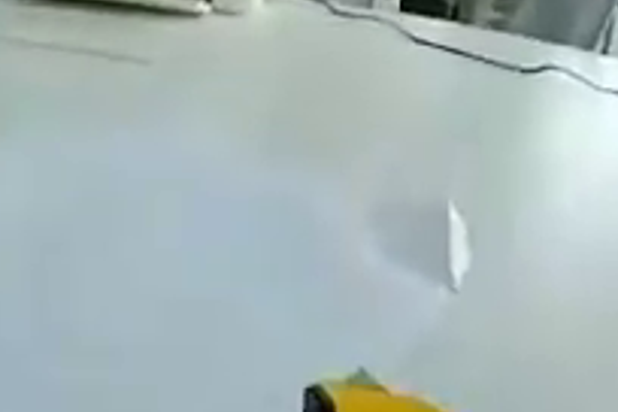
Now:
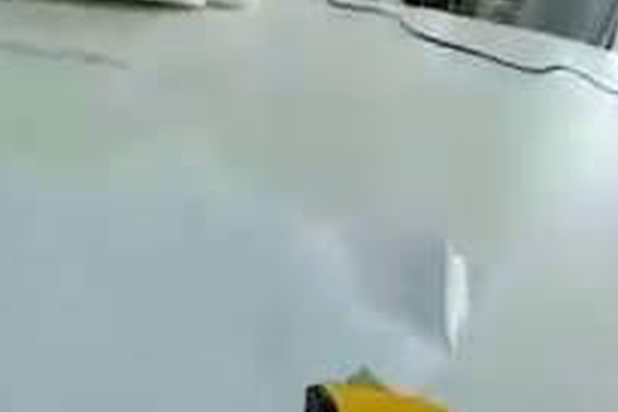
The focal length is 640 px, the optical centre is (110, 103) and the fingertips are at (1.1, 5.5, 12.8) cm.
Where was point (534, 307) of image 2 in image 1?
[528, 283]
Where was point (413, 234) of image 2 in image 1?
[415, 204]
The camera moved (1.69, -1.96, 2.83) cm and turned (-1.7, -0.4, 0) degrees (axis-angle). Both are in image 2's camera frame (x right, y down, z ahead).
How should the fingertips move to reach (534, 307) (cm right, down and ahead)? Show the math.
Match in image 1: (528, 283)
Lens distortion: too large to triangulate
Estimated depth ≈ 23.0 cm
Right of the camera ≈ 19.0 cm
Down from the camera ≈ 9.1 cm
Offset = (right, down, depth) − fingertips = (19.0, 9.1, 23.0) − (1.1, 5.5, 12.8) = (17.9, 3.6, 10.2) cm
Would the fingertips close on that exact spot? no
